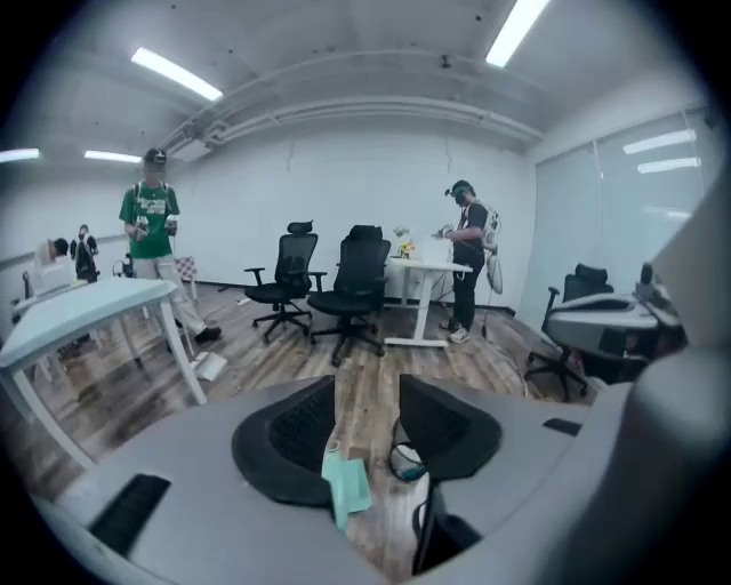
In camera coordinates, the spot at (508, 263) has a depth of 218 cm.
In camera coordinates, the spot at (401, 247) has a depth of 179 cm.
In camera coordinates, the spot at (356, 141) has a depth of 200 cm.
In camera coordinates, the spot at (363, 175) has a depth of 213 cm.
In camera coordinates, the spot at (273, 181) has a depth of 224 cm.
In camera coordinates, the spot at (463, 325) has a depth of 163 cm.
